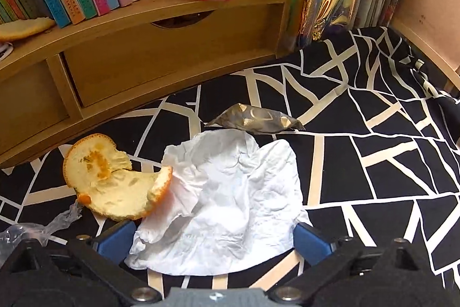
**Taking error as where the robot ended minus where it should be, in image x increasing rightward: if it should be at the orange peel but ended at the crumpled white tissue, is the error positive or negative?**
Positive

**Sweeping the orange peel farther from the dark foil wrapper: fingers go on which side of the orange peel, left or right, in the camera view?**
Right

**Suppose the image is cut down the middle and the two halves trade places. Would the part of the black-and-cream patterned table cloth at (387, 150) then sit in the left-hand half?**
Yes

